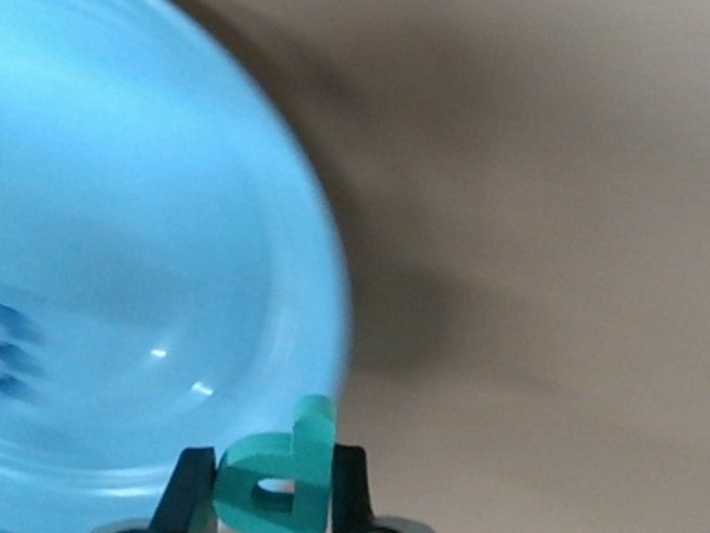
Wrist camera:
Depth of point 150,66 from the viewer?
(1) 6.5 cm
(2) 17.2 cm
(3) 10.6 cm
2
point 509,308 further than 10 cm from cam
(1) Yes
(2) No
1
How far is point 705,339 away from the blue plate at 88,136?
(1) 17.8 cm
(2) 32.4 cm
1
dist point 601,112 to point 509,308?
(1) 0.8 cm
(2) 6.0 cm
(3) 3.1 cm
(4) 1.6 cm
2
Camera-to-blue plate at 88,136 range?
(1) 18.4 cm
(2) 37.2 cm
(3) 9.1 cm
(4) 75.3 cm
1
